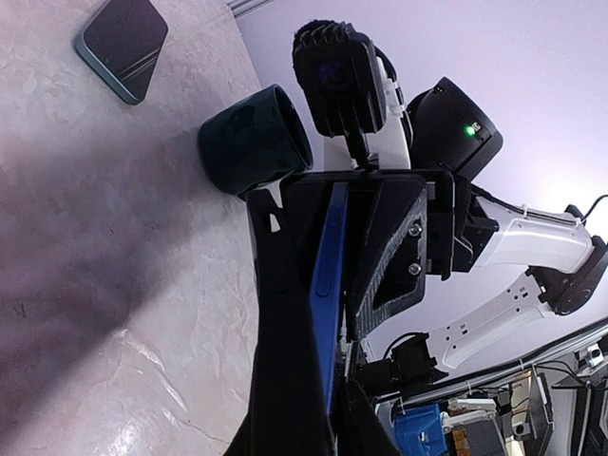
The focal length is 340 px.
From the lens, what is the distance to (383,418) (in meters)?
0.64

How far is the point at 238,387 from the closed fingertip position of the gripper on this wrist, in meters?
0.16

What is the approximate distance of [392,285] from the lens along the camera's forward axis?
0.14 m

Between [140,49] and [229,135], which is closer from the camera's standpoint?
[140,49]

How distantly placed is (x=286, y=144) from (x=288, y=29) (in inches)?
20.49

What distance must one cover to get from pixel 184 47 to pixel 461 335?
57.2 cm

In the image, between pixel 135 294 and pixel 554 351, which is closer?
pixel 135 294

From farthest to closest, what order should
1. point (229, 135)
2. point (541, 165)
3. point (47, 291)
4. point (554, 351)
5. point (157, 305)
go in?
point (554, 351) > point (541, 165) > point (229, 135) > point (157, 305) > point (47, 291)

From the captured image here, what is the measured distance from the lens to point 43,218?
12.3 cm

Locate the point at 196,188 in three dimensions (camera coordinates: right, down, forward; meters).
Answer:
(-0.091, -0.034, 0.270)

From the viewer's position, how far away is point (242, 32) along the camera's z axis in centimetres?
66.3

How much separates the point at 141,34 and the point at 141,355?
0.25 meters

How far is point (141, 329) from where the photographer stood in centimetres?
16.3

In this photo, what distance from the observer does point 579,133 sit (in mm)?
553

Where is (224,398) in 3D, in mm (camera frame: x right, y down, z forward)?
(-56, 118, 208)

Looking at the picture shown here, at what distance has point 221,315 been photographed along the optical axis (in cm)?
24.5

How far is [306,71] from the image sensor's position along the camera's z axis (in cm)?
14.0

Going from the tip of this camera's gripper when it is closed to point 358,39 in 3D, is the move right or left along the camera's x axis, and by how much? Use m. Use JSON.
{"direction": "right", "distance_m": 0.021}

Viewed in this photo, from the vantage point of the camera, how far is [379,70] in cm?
14.8

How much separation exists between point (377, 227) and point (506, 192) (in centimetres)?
63.8

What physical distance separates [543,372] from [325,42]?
907 millimetres

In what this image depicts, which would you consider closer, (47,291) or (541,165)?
(47,291)

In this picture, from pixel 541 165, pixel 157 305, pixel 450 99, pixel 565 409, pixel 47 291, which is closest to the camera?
pixel 47 291

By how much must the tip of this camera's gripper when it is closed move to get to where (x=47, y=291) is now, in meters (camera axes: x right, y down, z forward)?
(-0.113, -0.024, 0.021)

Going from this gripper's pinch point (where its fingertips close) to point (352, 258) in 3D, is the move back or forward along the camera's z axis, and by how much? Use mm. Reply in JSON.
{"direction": "forward", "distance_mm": 28}

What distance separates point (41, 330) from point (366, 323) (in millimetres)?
133

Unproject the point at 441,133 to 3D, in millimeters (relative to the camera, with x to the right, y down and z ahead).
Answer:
(98, -68, 221)
